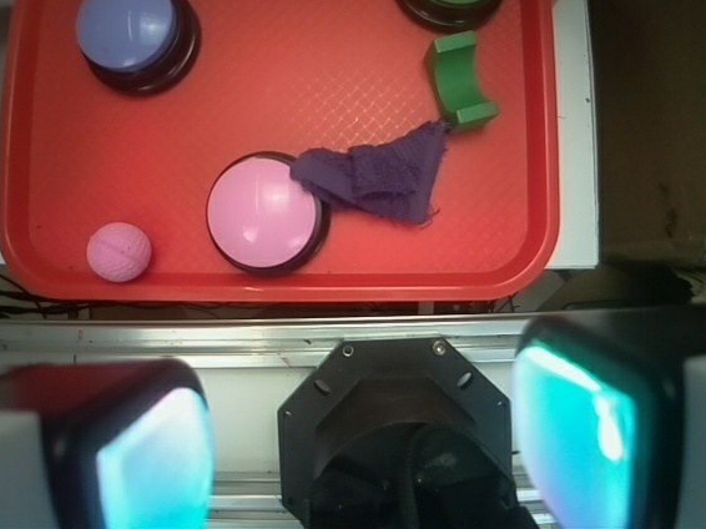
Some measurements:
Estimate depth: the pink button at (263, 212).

Approx. 25.4 cm

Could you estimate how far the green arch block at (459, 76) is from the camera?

Approx. 28.3 cm

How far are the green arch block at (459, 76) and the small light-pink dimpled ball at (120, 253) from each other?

Approx. 25.7 cm

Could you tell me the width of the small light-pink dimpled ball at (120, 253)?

Approx. 4.1 cm

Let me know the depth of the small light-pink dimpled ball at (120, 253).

Approx. 26.1 cm

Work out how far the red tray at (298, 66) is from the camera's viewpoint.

Approx. 28.8 cm

